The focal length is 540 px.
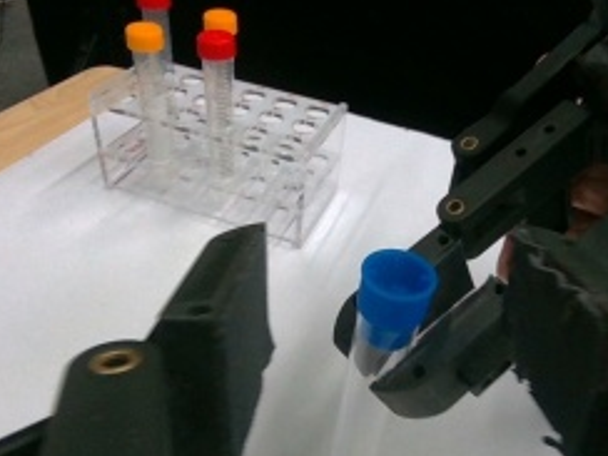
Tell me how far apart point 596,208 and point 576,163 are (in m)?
0.023

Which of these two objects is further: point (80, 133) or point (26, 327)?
point (80, 133)

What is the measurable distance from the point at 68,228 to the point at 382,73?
76.7 centimetres

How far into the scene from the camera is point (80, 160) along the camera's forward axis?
0.432 m

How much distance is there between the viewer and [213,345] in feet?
0.250

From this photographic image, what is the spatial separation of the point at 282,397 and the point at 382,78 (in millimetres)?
842

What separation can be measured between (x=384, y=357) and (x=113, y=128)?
0.406 metres

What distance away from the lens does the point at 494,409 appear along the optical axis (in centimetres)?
27.8

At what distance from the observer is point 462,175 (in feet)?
0.520

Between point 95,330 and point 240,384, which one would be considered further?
point 95,330

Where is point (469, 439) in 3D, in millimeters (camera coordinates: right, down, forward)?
(84, 107, 264)

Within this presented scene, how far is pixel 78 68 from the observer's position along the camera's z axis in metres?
1.454

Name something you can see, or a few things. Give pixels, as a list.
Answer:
- clear plastic test tube (360, 429)

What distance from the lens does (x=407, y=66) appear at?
0.973 meters

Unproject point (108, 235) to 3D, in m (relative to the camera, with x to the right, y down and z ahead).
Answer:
(-0.128, 0.005, 0.367)

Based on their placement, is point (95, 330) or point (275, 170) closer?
point (95, 330)

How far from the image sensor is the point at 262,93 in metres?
0.393

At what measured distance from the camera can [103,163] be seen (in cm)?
39.3
